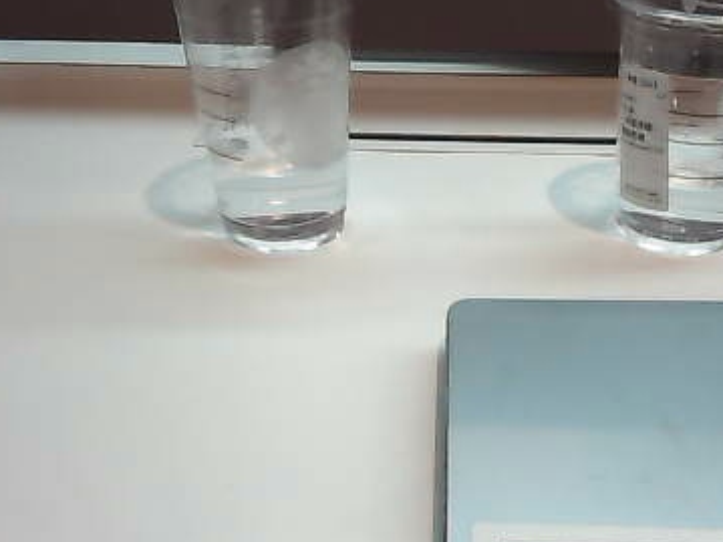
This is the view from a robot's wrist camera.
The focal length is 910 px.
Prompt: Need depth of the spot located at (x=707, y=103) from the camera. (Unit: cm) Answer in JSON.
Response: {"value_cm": 40.6}

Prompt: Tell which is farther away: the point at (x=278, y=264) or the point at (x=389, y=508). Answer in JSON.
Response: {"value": "point at (x=278, y=264)"}

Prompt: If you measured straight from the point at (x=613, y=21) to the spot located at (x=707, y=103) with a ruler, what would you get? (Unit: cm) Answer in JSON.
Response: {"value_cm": 28.8}

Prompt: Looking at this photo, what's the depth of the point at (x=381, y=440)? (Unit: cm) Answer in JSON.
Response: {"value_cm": 34.0}

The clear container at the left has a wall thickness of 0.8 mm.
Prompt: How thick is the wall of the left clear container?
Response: 0.8 mm

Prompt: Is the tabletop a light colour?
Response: Yes, the tabletop is whitish.

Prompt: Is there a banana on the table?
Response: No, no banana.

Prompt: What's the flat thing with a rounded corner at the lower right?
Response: It's a flat blue-grey slab-like object, possibly a closed laptop.

